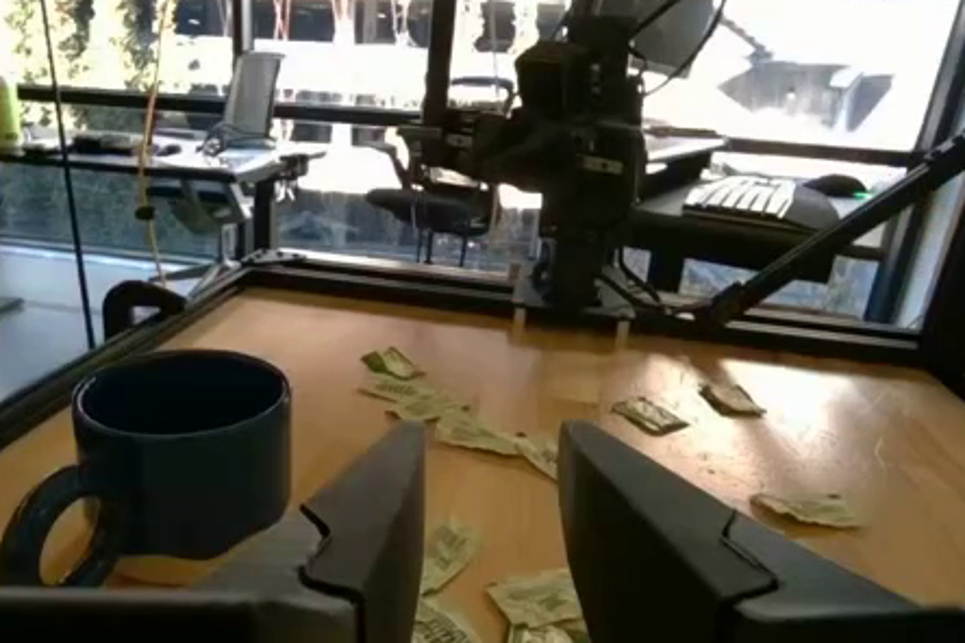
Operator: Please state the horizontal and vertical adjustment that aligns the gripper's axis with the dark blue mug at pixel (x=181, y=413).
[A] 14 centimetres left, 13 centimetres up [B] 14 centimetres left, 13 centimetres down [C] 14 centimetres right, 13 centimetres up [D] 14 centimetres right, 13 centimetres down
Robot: B
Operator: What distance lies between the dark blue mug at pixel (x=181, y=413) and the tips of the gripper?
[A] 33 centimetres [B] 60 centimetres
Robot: A
